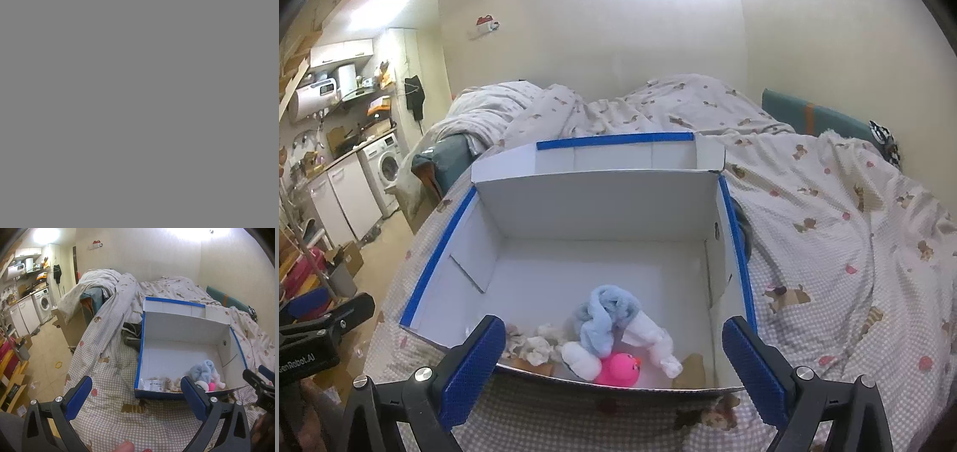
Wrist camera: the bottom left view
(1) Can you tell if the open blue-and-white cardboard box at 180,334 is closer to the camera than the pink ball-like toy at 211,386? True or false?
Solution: false
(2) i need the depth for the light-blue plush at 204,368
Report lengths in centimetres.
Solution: 25.5cm
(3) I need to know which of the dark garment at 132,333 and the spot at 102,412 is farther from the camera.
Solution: the dark garment at 132,333
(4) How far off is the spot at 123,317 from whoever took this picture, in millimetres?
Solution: 578mm
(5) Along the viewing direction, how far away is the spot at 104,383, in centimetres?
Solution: 29.6cm
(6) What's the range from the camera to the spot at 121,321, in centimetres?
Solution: 55.1cm
